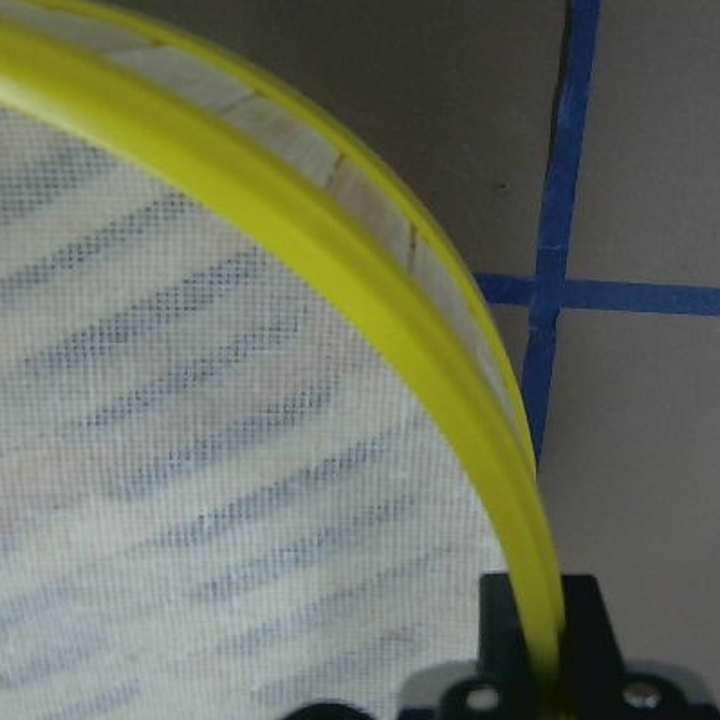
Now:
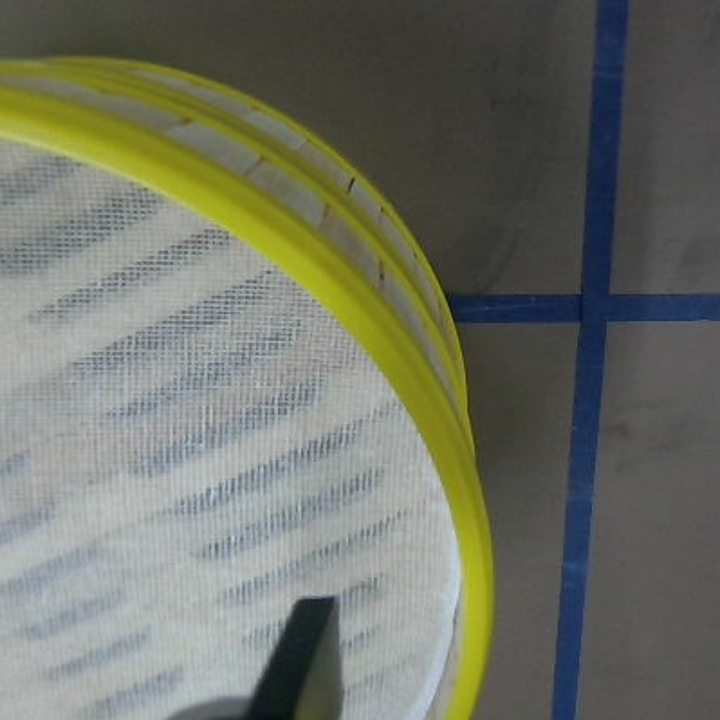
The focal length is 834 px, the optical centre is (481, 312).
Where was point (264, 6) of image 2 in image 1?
out of view
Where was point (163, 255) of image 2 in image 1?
moved
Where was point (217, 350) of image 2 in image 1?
moved
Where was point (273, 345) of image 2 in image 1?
moved
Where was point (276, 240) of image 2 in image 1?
moved
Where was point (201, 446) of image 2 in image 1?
moved
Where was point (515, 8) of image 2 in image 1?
out of view
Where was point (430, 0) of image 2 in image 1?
out of view
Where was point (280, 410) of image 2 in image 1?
moved
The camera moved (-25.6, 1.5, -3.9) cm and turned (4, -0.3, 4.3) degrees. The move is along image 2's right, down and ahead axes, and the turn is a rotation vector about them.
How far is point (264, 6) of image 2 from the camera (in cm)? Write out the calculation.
Same point in image 1: out of view, so can't triangulate
Depth ≈ 25.0 cm
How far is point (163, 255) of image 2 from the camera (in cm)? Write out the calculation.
Same point in image 1: it moved, so can't triangulate
Depth ≈ 18.4 cm
